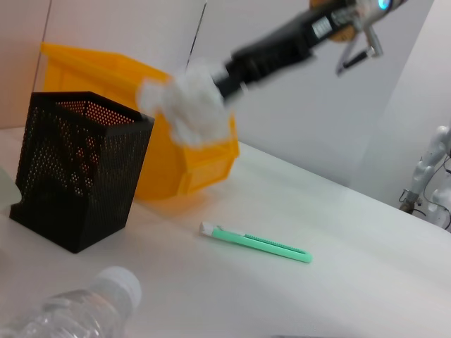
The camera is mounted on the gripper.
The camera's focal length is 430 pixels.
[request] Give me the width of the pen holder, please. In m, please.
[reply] 0.095 metres
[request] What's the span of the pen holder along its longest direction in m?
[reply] 0.135 metres
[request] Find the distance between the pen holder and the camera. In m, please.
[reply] 0.315 metres
